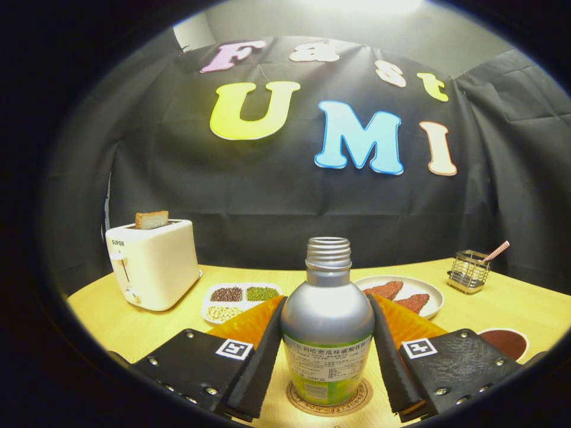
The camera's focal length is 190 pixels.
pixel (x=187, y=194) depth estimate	22.2 in
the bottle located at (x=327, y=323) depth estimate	3.5 in
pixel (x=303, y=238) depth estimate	22.6 in
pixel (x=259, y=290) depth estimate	13.8 in
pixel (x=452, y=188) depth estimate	22.9 in
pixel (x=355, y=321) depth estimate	3.4 in
